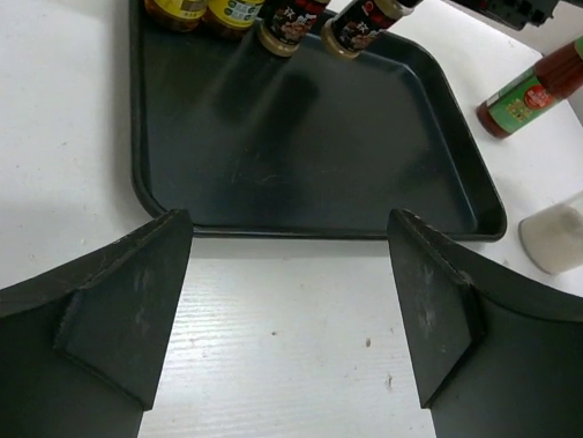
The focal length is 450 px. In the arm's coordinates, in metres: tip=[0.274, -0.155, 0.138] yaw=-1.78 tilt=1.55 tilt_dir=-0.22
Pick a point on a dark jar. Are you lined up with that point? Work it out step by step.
Dark jar: pixel (360, 15)
Going straight down, the gripper lands at: (164, 329)
Gap right in the image ≈ 0.084 m
Gap up in the image ≈ 0.239 m
Image right, in the arm's axes = (cos(yaw), sin(yaw)) = (cos(-1.78), sin(-1.78)) = (-0.208, -0.978)
Image up, in the arm's axes = (-sin(yaw), cos(yaw)) = (0.978, -0.208)
Move = gap right × image right + gap up × image up = 0.084 × (-0.208, -0.978) + 0.239 × (0.978, -0.208) = (0.216, -0.132) m
Target = tip + move = (0.274, -0.155) + (0.216, -0.132) = (0.490, -0.287) m
Distance to move = √(0.216² + (-0.132)²) = 0.253 m
Lined up (within 0.02 m)? 0.253 ≥ 0.02, so no
